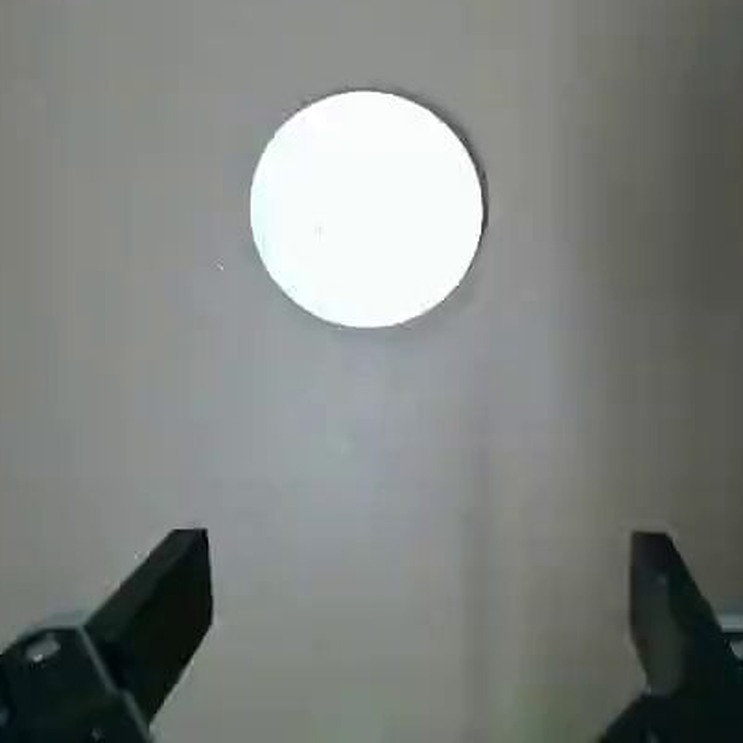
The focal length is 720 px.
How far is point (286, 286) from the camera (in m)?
0.582
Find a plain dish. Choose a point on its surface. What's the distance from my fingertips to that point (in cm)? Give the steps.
Where the fingertips would meet: at (424, 542), depth ≈ 15.6 cm
Plain dish: at (365, 207), depth ≈ 58.1 cm
Forward = object depth - fingertip depth = 58.1 - 15.6 = 42.5 cm
Right of the fingertips ≈ -7.0 cm
Down from the fingertips ≈ -13.4 cm
Straight-line distance = √(forward² + right² + down²) = √(42.5² + (-7.0)² + (-13.4)²) = 45.1 cm
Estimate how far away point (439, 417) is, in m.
0.606
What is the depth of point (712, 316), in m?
0.586
